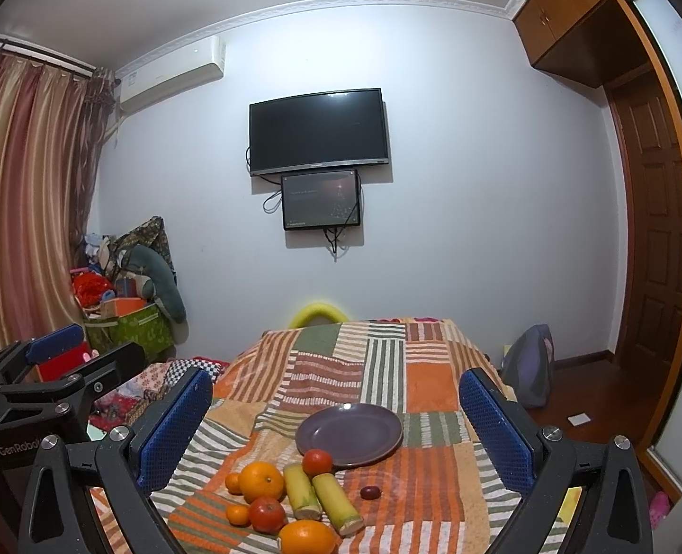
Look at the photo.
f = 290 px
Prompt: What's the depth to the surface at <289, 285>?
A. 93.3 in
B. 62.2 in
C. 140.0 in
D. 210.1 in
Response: B.

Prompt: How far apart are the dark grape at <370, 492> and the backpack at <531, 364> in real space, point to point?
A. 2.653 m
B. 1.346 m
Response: B.

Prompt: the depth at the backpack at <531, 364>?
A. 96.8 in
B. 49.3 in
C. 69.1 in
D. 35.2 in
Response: B.

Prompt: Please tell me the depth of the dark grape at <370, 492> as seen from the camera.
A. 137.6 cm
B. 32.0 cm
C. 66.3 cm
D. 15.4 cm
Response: B.

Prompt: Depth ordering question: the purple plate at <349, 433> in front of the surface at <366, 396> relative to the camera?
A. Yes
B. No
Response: A.

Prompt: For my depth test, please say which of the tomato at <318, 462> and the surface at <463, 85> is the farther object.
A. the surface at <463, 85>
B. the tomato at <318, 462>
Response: A.

